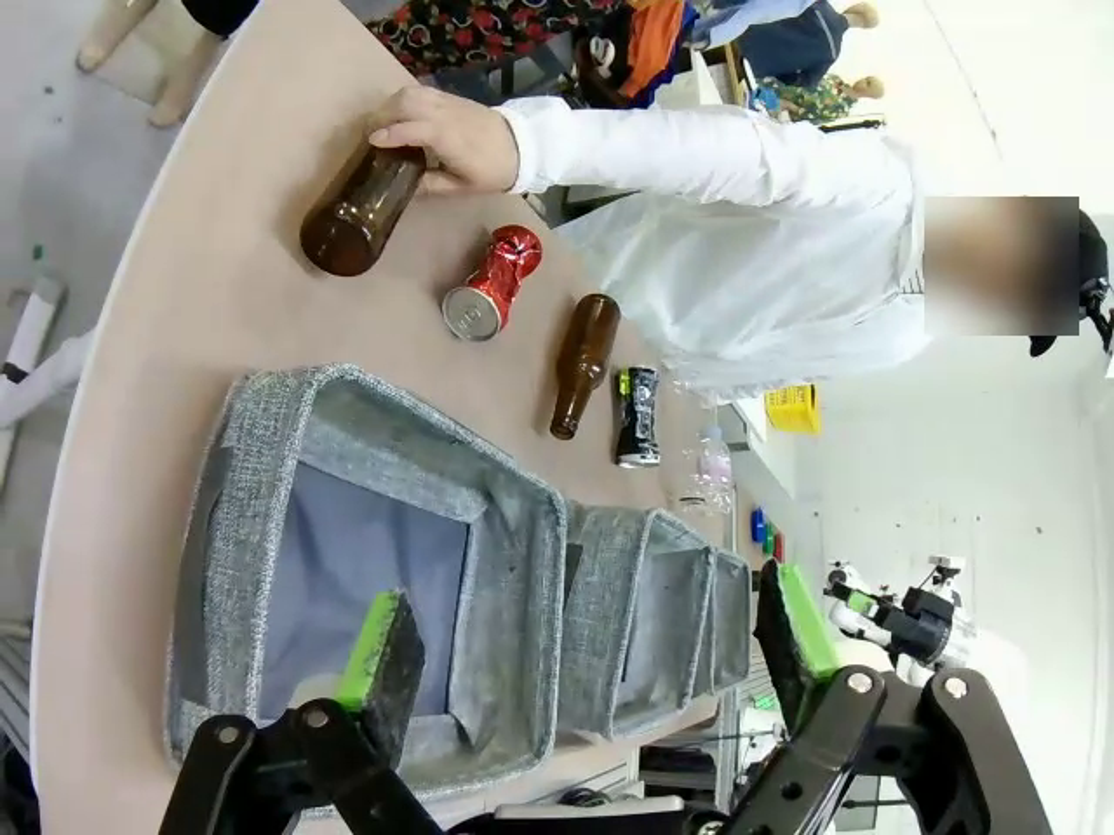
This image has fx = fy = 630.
toward the black can at pixel (636, 383), the camera-relative depth direction for the red can at pixel (474, 308): farther
Given the location of the brown bottle at pixel (589, 338), the move that brings the black can at pixel (636, 383) there in camera terms is 2.6 inches left, 1.6 inches up and 5.1 inches back.
